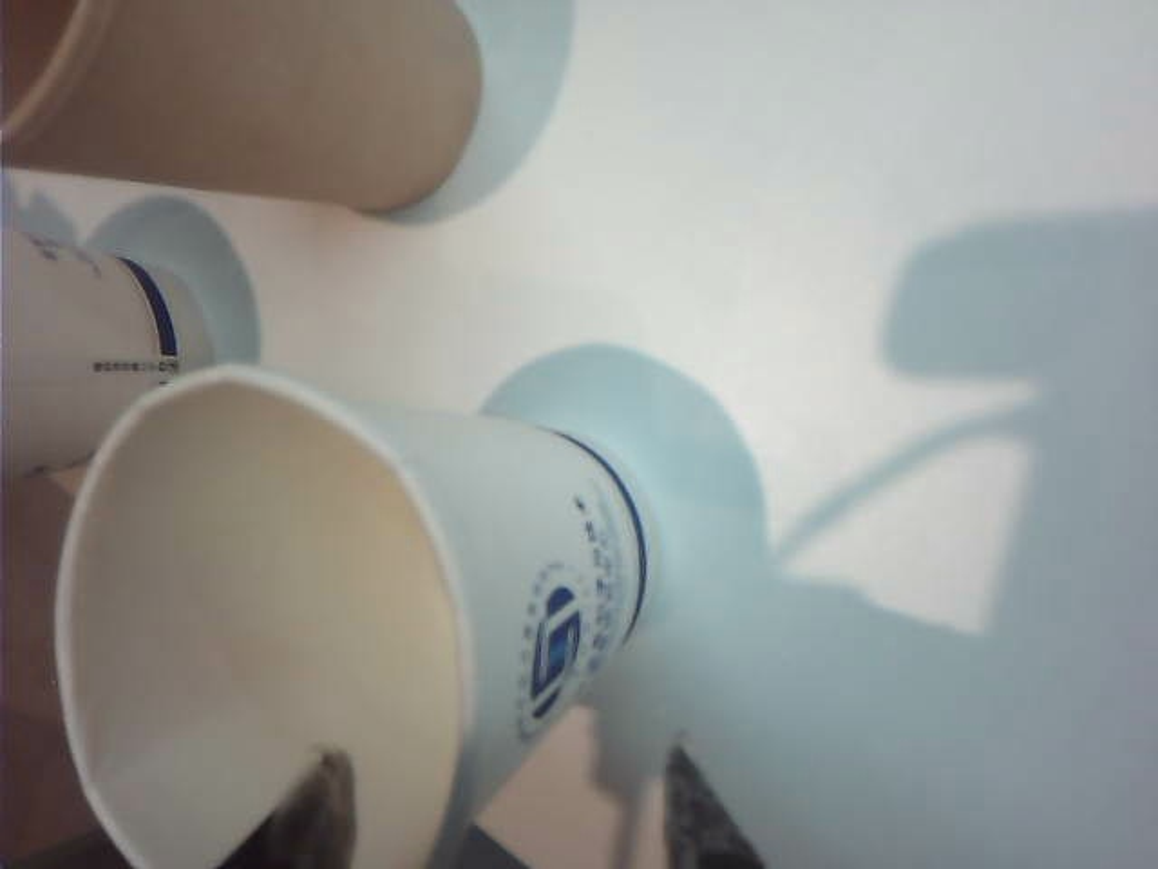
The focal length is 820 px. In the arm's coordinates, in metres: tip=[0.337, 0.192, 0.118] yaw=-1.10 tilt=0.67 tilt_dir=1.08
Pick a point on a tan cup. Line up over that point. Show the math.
Tan cup: at (344, 100)
Spot straight below the gripper: (514, 750)
Offset right in the picture ≈ -0.050 m
Offset up in the picture ≈ 0.092 m
Picture right, in the arm's axes = (cos(yaw), sin(yaw)) = (cos(-1.10), sin(-1.10)) = (0.454, -0.891)
Picture up, in the arm's axes = (-sin(yaw), cos(yaw)) = (0.891, 0.454)
Move = offset right × picture right + offset up × picture up = -0.050 × (0.454, -0.891) + 0.092 × (0.891, 0.454) = (0.059, 0.086) m
Target = tip + move = (0.337, 0.192) + (0.059, 0.086) = (0.396, 0.278) m
Distance to move = √(0.059² + 0.086²) = 0.104 m
Lined up already (within 0.02 m)? 0.104 ≥ 0.02, so no
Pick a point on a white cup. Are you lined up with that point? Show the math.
White cup: at (303, 574)
Spot straight below the gripper: (514, 750)
Offset right in the picture ≈ -0.059 m
Offset up in the picture ≈ 0.011 m
Picture right, in the arm's axes = (cos(yaw), sin(yaw)) = (cos(-1.10), sin(-1.10)) = (0.454, -0.891)
Picture up, in the arm's axes = (-sin(yaw), cos(yaw)) = (0.891, 0.454)
Move = offset right × picture right + offset up × picture up = -0.059 × (0.454, -0.891) + 0.011 × (0.891, 0.454) = (-0.017, 0.058) m
Target = tip + move = (0.337, 0.192) + (-0.017, 0.058) = (0.320, 0.250) m
Distance to move = √((-0.017)² + 0.058²) = 0.060 m
Lined up (within 0.02 m)? 0.060 ≥ 0.02, so no
